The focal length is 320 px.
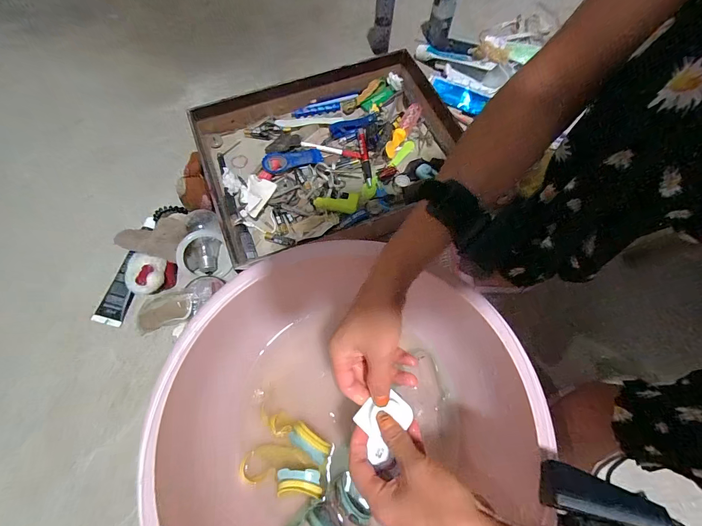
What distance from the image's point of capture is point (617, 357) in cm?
46.0

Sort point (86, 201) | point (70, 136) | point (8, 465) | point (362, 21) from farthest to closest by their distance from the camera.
point (362, 21) → point (70, 136) → point (86, 201) → point (8, 465)

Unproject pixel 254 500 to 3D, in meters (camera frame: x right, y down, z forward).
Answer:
(-0.113, 0.280, 0.374)

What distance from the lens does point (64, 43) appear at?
751mm

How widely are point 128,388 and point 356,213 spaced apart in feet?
1.364

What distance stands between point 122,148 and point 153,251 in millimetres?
294

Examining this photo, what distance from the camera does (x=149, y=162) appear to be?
0.599m

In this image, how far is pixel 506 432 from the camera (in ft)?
1.079

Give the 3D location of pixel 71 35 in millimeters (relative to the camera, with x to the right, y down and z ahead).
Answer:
(-677, -551, 771)

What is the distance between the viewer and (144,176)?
23.59 inches

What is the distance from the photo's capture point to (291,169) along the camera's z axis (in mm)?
568

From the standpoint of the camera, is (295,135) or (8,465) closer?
(8,465)

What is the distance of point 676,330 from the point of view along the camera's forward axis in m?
0.457

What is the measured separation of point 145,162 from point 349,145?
386mm

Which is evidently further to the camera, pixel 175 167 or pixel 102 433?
pixel 175 167

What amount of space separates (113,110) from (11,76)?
1.042ft

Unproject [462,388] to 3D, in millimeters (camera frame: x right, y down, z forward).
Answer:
(140, 158, 398)

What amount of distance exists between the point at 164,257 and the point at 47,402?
24.5 cm

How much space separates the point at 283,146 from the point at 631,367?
65.1 centimetres

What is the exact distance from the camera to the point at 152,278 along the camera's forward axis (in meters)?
0.441

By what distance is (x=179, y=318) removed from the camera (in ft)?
1.411

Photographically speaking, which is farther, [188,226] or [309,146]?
[309,146]

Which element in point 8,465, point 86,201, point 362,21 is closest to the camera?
point 8,465
